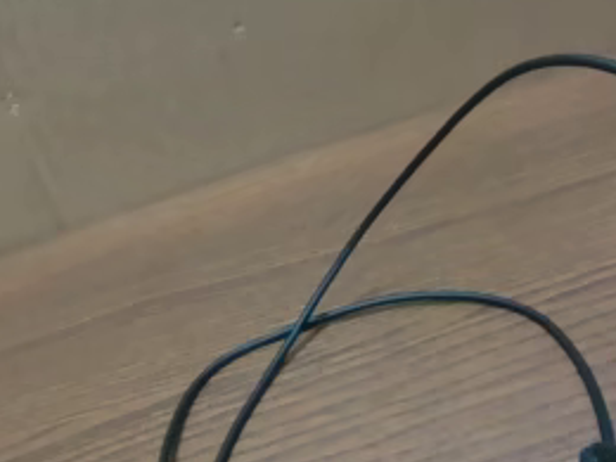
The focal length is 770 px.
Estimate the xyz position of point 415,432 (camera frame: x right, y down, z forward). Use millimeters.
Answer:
(45, 87, 345)

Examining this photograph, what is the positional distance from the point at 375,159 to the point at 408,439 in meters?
0.27

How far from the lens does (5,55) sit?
570mm

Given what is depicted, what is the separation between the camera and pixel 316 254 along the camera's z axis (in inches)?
19.31

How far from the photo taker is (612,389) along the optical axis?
0.34 metres

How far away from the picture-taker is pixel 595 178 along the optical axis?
47.6 centimetres

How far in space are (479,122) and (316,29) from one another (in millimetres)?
140

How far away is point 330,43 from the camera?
59.6 cm

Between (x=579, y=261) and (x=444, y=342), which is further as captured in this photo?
(x=579, y=261)

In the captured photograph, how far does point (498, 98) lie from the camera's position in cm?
60.8

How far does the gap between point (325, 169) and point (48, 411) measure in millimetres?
274

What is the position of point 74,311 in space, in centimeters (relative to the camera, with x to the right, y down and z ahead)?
(-16.0, 5.5, 51.3)

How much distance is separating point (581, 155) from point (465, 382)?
20.8 centimetres

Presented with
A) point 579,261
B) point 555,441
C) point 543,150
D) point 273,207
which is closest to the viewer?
point 555,441

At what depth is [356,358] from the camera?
0.40m

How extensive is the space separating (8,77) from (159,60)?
121mm

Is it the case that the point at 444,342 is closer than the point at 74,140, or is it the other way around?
the point at 444,342

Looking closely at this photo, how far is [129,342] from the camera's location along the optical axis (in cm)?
46.4

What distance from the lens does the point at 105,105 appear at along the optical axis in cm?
59.6

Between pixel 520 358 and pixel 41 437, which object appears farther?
pixel 41 437

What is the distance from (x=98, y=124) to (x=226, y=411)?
1.000ft

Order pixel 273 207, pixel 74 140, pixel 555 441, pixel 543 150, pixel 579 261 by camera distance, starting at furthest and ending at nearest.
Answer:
pixel 74 140
pixel 273 207
pixel 543 150
pixel 579 261
pixel 555 441

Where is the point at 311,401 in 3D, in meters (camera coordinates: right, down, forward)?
(0.000, 0.082, 0.378)
